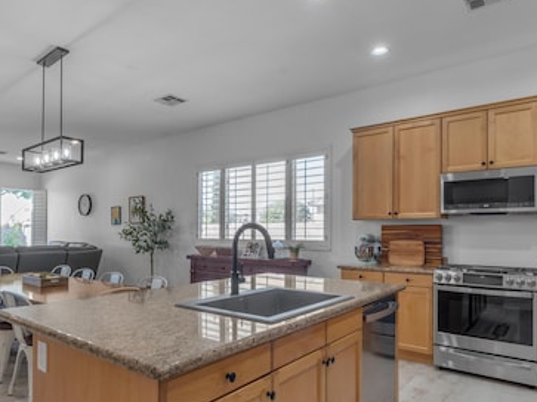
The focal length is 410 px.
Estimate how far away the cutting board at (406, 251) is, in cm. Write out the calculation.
Opposite edges: (387, 253), (425, 253)
Actual span: about 38.2 cm
Span in pixels = 425 - 387 = 38 px
Depth = focal length * actual span / span in pixels = 410 * 38.2 / 38 = 412.2 cm
